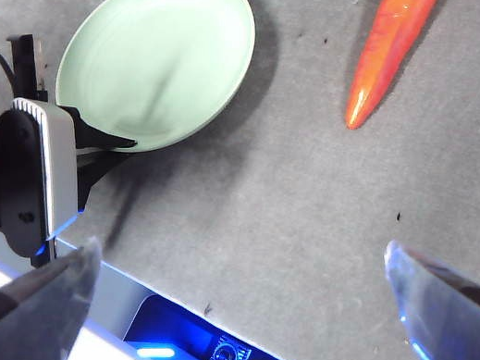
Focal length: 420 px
Q1. To aim straight at the carrot, how far up or down in the gripper's frame should the gripper travel?
A1. 54 mm up

Q2. Is the carrot rightward of where the gripper currently is?
A2. yes

Q3. Tell me how much farther the gripper must advance to line up with the carrot.
A3. approx. 220 mm

